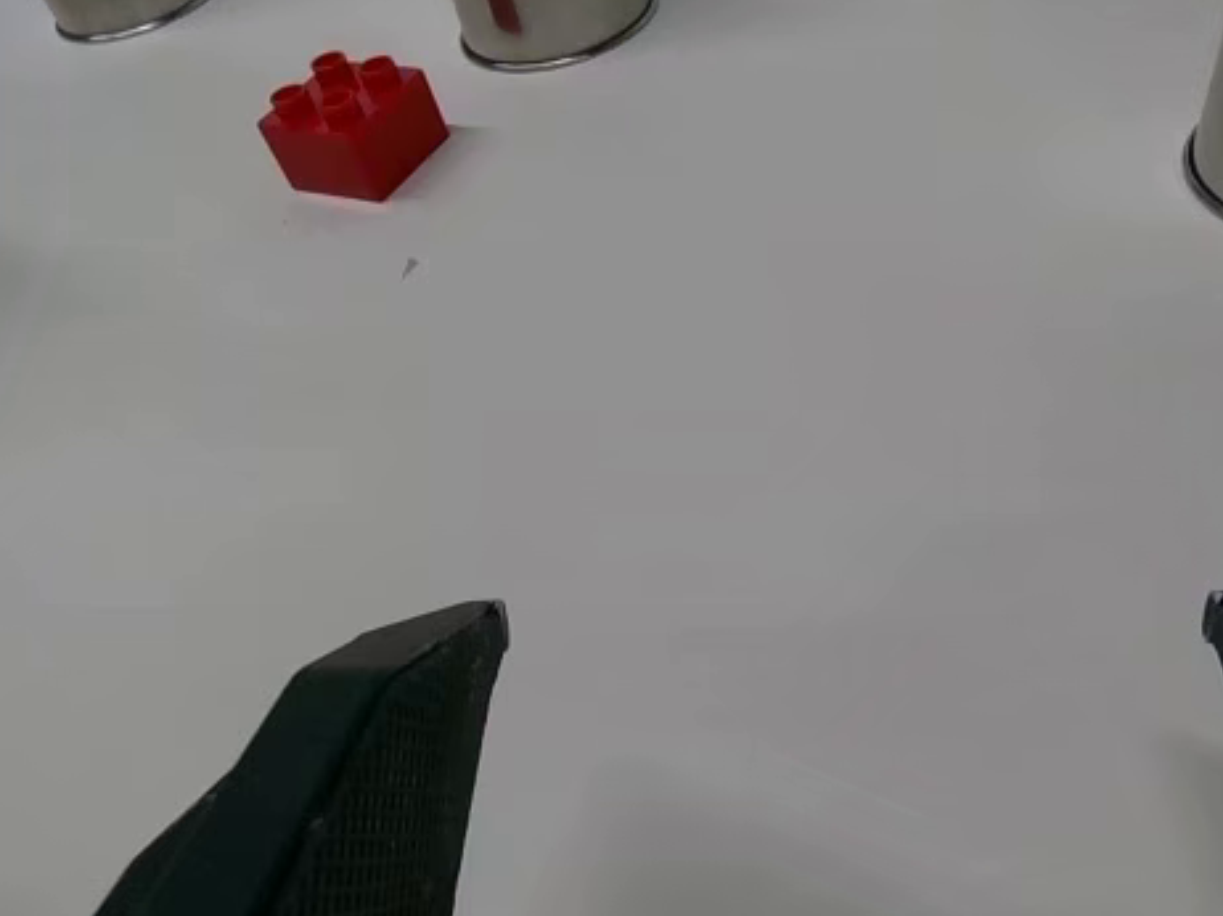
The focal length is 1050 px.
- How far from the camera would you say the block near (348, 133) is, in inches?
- 9.4in, roughly.
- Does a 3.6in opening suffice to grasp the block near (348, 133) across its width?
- Yep
